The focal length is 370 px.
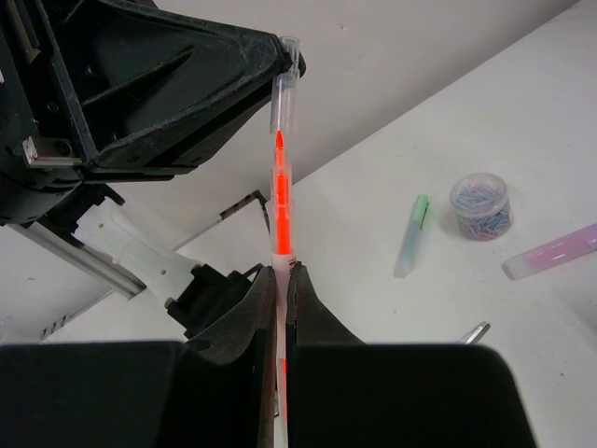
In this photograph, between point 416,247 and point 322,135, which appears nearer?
point 416,247

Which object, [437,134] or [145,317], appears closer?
[437,134]

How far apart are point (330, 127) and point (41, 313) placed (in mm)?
742

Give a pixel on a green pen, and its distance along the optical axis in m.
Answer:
(411, 236), 0.462 m

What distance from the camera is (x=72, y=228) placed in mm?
462

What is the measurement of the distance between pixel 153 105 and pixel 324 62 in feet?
1.686

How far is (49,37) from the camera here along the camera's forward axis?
0.143 m

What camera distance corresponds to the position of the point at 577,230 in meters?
0.364

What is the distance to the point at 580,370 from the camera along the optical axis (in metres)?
0.306

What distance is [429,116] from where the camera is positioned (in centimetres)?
60.7

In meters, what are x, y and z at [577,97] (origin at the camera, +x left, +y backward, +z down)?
(-0.364, -0.477, -0.169)

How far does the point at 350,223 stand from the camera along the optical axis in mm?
547

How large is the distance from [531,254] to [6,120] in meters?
0.431

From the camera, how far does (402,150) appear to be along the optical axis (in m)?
0.588

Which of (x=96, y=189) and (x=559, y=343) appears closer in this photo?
(x=559, y=343)

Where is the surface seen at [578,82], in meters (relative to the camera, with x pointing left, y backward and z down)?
(-0.376, -0.491, -0.194)

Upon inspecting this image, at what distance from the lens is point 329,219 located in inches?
22.62

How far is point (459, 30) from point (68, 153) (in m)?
0.664
